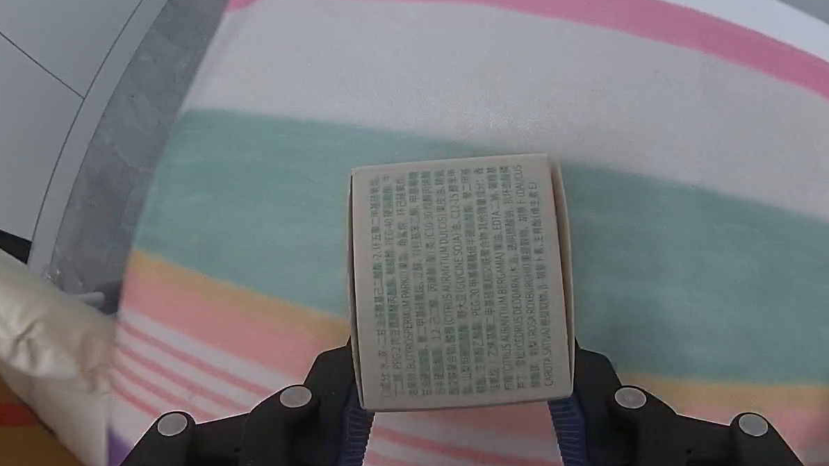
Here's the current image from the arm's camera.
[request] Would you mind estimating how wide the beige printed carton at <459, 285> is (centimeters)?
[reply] 4.5 centimeters
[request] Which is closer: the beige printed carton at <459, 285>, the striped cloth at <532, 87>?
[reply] the beige printed carton
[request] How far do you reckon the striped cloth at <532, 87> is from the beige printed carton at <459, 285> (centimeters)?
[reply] 13.2 centimeters
